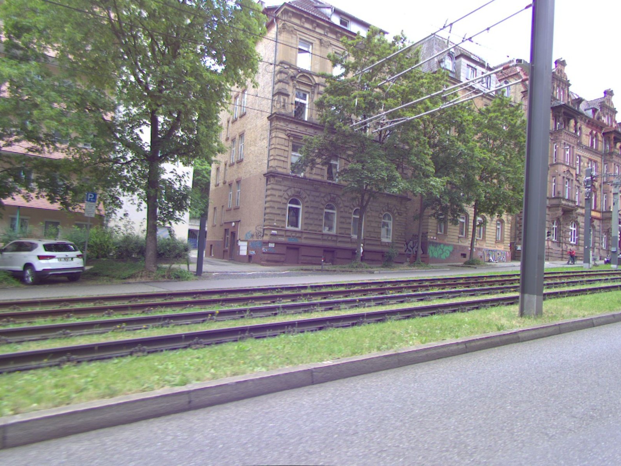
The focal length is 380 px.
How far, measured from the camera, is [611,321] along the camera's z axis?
292 inches

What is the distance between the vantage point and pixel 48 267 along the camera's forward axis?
13.1m

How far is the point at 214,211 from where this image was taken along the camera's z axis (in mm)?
34119

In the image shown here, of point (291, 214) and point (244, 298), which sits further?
point (291, 214)

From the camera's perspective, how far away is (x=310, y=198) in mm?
26791

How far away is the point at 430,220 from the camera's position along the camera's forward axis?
3373cm

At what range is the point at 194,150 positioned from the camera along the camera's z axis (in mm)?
16516

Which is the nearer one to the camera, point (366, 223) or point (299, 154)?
point (299, 154)

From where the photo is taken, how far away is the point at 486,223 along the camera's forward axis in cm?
3825

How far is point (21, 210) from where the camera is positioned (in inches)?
839

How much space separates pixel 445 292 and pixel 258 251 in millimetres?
16896

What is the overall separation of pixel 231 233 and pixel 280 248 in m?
7.03

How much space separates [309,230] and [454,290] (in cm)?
1632

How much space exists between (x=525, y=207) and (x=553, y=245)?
4410 centimetres

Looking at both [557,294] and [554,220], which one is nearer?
[557,294]

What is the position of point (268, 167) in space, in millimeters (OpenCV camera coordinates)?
(-2785, -4074, 24850)

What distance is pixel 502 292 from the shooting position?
1132 centimetres

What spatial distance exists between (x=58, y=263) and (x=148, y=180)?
4470mm

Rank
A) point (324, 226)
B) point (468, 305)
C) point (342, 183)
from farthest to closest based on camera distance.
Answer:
1. point (324, 226)
2. point (342, 183)
3. point (468, 305)

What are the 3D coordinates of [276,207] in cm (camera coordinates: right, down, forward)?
(-228, -160, 2539)

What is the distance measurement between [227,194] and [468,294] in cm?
2467

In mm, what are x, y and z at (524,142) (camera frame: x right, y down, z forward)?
(4295, -1757, 7931)

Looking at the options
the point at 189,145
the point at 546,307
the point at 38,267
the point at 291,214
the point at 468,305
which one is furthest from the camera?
the point at 291,214
